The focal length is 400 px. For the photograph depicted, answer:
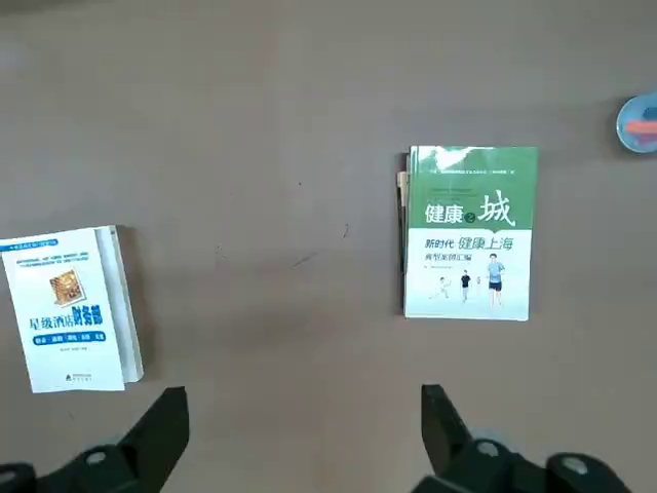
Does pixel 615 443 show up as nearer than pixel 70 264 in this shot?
No

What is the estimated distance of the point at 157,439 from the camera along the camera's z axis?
114 mm

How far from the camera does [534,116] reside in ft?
1.876

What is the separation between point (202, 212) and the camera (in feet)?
1.952

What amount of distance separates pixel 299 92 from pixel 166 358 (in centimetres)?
45.2

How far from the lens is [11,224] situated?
602mm

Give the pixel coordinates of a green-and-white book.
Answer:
(470, 231)

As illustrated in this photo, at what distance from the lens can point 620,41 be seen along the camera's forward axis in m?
0.560

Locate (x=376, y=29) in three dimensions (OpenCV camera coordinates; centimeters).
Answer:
(6.6, -31.4, 56.6)

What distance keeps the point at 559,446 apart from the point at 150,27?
0.885 meters

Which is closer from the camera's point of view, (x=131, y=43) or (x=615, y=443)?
(x=131, y=43)

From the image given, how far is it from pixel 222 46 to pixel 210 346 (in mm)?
447

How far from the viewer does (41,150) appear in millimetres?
591

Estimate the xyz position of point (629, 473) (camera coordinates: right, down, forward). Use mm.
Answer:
(468, 352, 618)

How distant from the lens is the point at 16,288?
0.582 meters

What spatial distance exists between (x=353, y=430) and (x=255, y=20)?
634mm

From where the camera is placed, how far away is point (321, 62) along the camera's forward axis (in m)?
0.571
